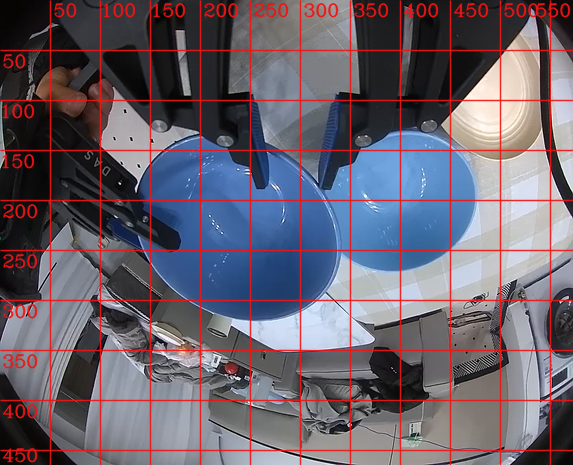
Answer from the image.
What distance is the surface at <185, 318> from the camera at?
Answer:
roughly 139 centimetres
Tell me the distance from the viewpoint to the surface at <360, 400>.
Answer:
roughly 182 centimetres
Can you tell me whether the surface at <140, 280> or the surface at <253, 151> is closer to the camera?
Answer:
the surface at <253, 151>
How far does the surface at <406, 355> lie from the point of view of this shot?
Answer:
roughly 154 centimetres
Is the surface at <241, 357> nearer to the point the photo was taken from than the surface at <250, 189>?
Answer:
no
